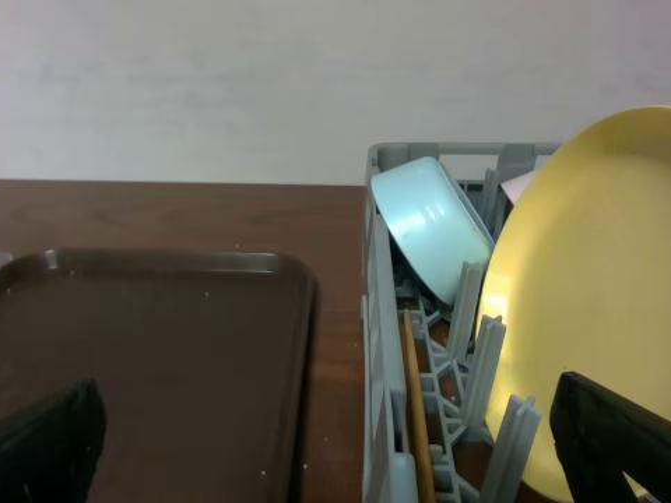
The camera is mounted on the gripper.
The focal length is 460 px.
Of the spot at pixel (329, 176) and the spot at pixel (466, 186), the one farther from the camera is the spot at pixel (329, 176).
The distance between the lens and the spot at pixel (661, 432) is 7.0 centimeters.
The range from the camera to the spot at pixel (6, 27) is 53.1 centimeters.
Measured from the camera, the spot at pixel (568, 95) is 53.9 centimeters away.
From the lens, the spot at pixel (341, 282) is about 42.3 centimeters away.
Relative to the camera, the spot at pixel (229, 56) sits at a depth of 53.3 centimeters.
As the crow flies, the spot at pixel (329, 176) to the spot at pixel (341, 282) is 22.4 centimeters.
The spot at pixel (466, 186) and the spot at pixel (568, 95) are 19.2 centimeters apart.
